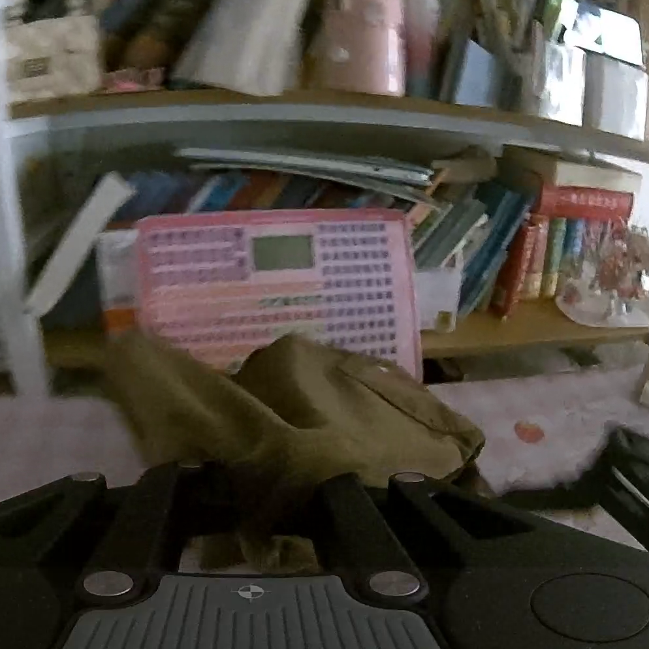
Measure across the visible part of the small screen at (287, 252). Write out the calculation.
True size ≈ 6.5 cm
Edge pixels: (253, 254), (313, 251)
Apparent size = √((313 − 253)² + (254 − 251)²) = 60 px
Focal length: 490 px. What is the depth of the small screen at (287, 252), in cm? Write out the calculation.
Distance = focal length × true size ÷ apparent size = 490 × 6.5 ÷ 60 = 53.1 cm
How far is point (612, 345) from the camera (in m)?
0.611
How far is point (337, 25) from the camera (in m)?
0.406
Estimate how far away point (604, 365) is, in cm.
57.5
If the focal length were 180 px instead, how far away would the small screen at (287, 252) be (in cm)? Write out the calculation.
Distance = focal length × true size ÷ apparent size = 180 × 6.5 ÷ 60 = 19.5 cm
